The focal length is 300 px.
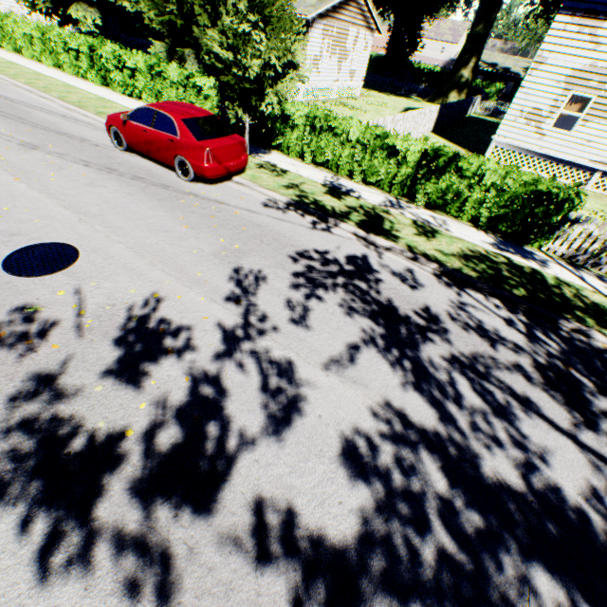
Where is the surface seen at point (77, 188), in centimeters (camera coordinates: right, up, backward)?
(-574, 292, -770)

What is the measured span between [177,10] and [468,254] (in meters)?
22.4

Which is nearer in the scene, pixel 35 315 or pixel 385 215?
pixel 35 315

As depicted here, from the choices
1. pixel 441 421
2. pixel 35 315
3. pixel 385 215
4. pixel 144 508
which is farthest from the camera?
pixel 385 215

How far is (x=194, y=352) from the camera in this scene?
15.0 feet

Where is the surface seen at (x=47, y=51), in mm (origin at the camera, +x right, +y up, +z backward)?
(-13896, 13690, -16500)

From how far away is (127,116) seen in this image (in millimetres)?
8977

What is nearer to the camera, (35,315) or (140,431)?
(140,431)

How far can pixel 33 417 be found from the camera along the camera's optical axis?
3545mm

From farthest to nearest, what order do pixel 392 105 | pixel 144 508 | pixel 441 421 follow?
pixel 392 105 → pixel 441 421 → pixel 144 508

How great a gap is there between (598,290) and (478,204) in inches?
149

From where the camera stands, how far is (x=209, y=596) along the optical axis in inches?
105

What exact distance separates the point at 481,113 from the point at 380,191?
106 ft

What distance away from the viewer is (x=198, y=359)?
4469mm

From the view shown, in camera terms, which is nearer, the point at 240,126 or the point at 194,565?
the point at 194,565

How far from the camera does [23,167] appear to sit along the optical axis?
319 inches

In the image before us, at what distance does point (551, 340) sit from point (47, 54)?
26799 mm

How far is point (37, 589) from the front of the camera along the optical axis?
8.38 feet

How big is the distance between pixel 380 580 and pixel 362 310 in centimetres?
391

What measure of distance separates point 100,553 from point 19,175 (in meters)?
9.16

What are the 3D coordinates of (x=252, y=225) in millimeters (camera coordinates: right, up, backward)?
(-1285, 1981, -7684)

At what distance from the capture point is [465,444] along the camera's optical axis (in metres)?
4.12

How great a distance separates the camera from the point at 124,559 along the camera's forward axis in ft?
9.10
